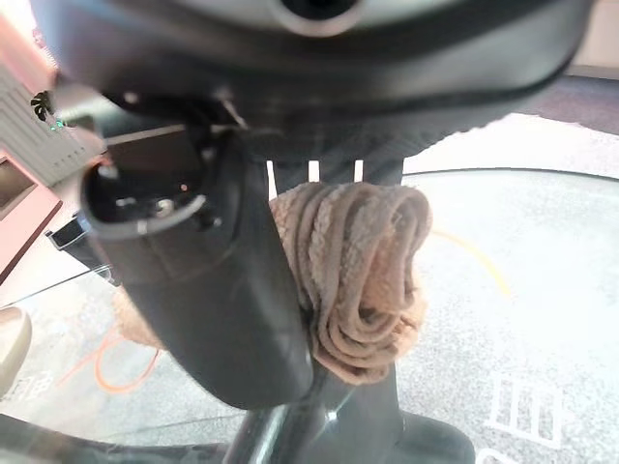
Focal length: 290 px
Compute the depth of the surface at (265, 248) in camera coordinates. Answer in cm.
I'd estimate 6.6 centimetres.
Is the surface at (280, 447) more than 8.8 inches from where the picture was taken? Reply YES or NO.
NO
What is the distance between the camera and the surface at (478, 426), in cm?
I'd estimate 11.6 centimetres.
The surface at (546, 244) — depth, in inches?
6.3 inches from the camera.
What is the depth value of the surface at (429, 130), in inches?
It's about 2.4 inches away.
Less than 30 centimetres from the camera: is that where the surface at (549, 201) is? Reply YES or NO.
YES
